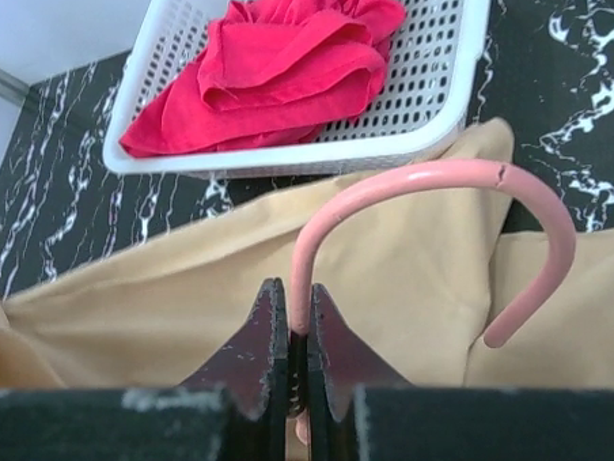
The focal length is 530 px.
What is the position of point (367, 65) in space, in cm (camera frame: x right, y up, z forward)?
(4.7, 12.8, 41.4)

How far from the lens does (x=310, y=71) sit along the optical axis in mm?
434

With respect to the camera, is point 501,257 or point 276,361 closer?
point 276,361

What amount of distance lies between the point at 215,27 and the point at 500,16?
0.812 ft

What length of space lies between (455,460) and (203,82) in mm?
435

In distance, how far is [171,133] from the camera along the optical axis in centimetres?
45.4

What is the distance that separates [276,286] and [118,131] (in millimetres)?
411

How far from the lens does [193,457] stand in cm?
3.3

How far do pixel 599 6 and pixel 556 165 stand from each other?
0.13 m

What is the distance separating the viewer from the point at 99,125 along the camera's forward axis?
2.389ft

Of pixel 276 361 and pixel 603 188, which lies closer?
pixel 276 361

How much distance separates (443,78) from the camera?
1.455 feet

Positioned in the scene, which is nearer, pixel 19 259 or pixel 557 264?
pixel 557 264

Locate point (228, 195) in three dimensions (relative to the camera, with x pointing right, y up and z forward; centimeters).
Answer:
(-7.9, 3.6, 54.1)

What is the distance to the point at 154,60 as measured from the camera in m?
0.53

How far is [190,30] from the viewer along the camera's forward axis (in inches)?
22.16

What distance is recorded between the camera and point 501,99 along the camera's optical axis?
414 millimetres

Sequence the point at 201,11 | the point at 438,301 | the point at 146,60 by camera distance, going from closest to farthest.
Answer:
the point at 438,301, the point at 146,60, the point at 201,11

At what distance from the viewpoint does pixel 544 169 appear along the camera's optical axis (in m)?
0.38

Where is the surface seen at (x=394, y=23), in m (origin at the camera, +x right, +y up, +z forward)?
(0.076, 0.180, 0.460)

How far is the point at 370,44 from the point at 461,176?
14.76 inches

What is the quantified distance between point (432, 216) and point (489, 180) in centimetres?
26.4

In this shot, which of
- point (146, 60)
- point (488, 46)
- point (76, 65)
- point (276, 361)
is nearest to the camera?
point (276, 361)
